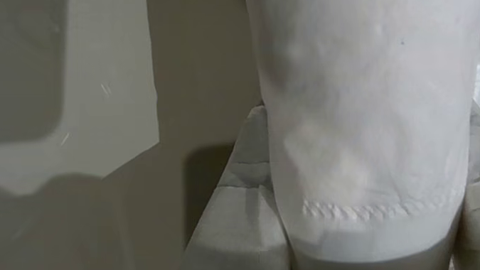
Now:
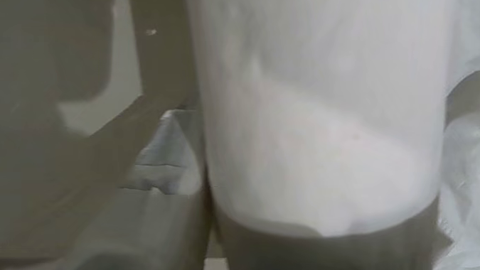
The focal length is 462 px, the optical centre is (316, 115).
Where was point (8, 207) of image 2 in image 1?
out of view
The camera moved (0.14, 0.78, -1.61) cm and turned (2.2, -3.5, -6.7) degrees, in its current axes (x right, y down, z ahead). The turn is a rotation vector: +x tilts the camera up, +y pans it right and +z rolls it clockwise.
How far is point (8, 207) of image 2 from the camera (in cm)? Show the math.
Same point in image 1: out of view, so can't triangulate
Depth: about 30.9 cm
